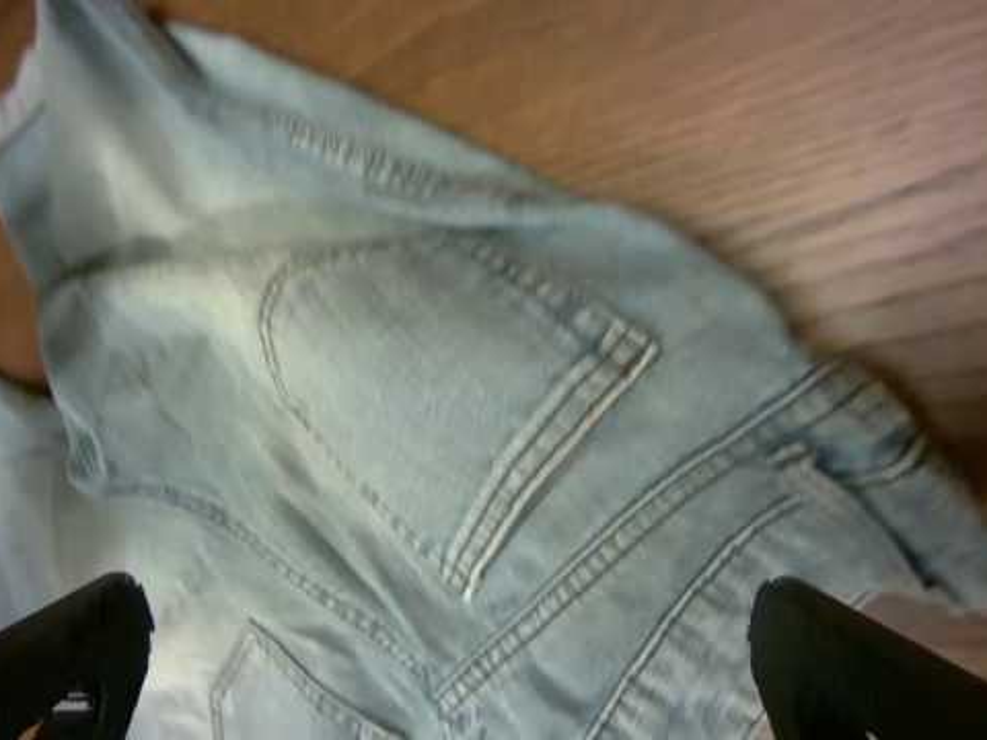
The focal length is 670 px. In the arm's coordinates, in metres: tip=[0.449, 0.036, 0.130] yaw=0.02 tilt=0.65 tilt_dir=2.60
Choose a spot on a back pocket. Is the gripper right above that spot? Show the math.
Back pocket: pixel (455, 391)
Where the gripper would land: (681, 445)
Error right in the image: about -0.081 m
Error up in the image: about 0.011 m
Image right, in the arm's axes = (cos(yaw), sin(yaw)) = (cos(0.02), sin(0.02)) = (1.000, 0.020)
Image up, in the arm's axes = (-sin(yaw), cos(yaw)) = (-0.020, 1.000)
Move = error right * image right + error up * image up = -0.081 * (1.000, 0.020) + 0.011 * (-0.020, 1.000) = (-0.081, 0.009) m
New position = tip + move = (0.449, 0.036) + (-0.081, 0.009) = (0.368, 0.045) m
Distance to move = sqrt((-0.081)^2 + 0.009^2) = 0.081 m
Lined up (within 0.02 m)? 0.081 >= 0.02, so no
